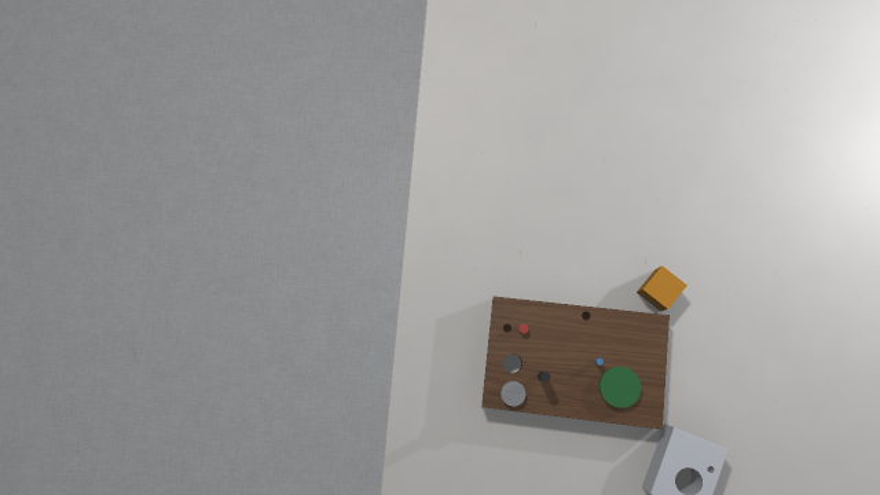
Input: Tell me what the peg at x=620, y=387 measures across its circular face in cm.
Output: 5
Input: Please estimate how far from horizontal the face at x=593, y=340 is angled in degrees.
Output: 0
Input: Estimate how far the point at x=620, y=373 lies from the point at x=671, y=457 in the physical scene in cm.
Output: 11
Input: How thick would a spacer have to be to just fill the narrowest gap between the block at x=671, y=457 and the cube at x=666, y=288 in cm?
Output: 13
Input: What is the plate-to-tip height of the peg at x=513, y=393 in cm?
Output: 1
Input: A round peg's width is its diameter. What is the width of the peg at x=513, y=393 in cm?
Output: 3
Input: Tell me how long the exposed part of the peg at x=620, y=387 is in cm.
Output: 1
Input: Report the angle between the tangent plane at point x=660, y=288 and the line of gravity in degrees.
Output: 90
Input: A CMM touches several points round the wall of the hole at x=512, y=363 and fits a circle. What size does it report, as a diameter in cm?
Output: 2
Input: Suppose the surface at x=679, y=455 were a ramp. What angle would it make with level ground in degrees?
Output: 0
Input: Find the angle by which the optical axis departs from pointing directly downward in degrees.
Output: 10
